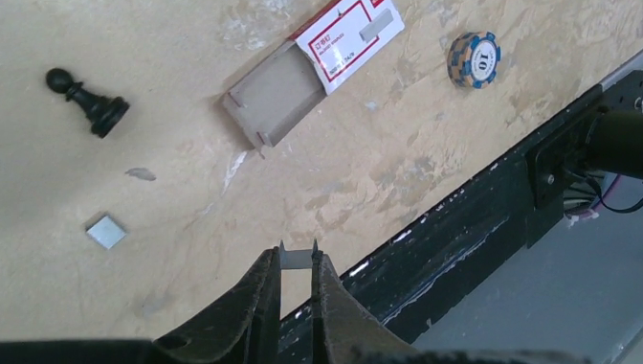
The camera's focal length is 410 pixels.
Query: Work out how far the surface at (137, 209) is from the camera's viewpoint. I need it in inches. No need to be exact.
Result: 8 inches
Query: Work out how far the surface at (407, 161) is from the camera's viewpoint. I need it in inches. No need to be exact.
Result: 12 inches
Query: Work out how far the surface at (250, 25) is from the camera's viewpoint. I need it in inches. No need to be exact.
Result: 9 inches
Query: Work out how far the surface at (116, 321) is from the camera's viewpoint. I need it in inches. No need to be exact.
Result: 9 inches
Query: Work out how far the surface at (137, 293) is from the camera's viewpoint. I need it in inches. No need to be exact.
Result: 9 inches
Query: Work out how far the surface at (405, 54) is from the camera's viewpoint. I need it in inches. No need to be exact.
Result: 11 inches
